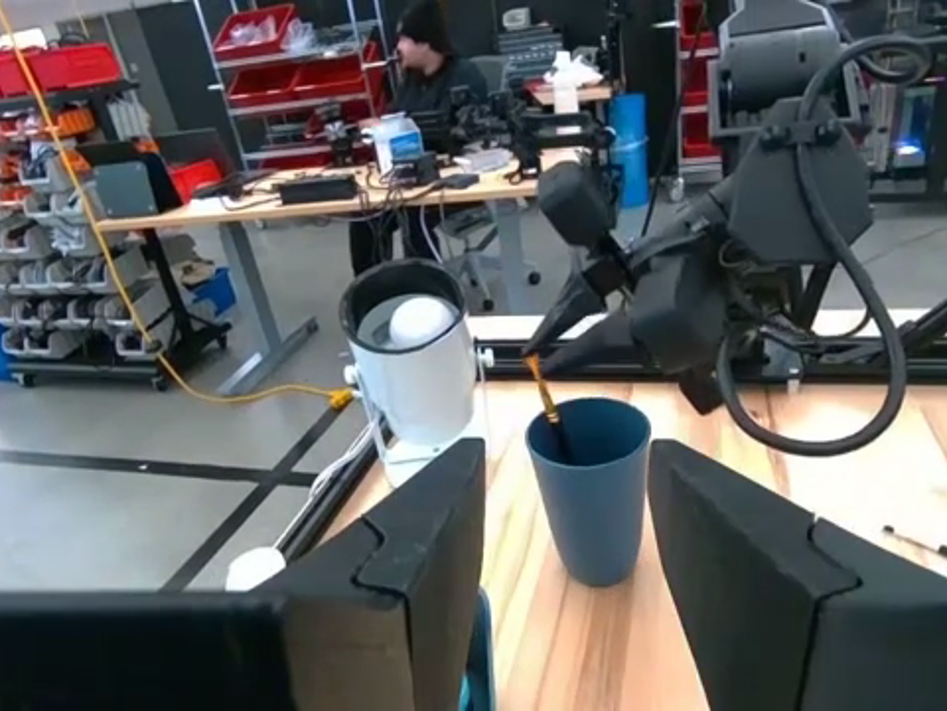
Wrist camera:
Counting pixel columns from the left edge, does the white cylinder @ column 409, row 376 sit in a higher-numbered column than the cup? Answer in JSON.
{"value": "no"}
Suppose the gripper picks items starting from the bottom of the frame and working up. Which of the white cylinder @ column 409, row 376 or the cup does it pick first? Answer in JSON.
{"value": "the cup"}
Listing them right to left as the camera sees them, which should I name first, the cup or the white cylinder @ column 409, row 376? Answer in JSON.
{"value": "the cup"}
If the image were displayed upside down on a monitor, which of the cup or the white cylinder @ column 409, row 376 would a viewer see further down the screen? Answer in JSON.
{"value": "the white cylinder"}
